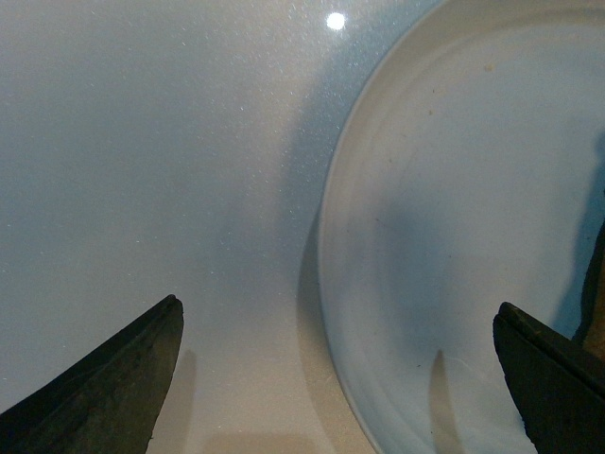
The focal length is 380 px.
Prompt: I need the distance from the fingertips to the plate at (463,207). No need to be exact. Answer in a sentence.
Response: The distance from the fingertips to the plate at (463,207) is 0.06m.

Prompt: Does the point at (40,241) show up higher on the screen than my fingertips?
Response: Yes.

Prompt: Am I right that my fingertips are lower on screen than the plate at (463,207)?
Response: Yes.

